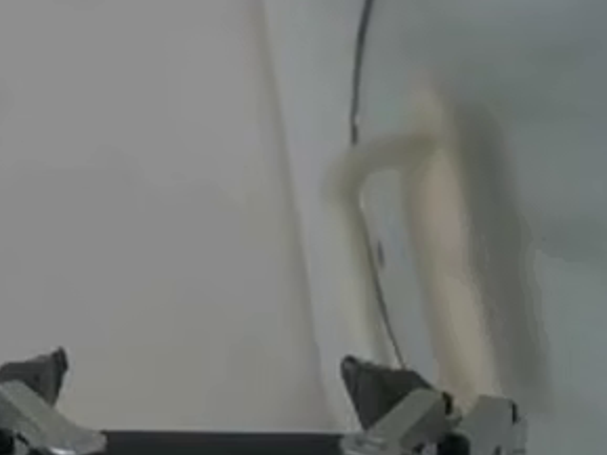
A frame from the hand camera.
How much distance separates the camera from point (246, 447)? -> 0.162 m
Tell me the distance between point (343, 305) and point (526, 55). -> 0.290 m
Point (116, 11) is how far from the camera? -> 0.502 m
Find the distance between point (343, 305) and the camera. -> 0.507 m
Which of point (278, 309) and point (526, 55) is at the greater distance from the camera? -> point (278, 309)
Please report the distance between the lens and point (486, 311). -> 0.256 m
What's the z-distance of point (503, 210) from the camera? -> 0.277 m
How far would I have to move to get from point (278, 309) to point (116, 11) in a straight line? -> 0.276 m
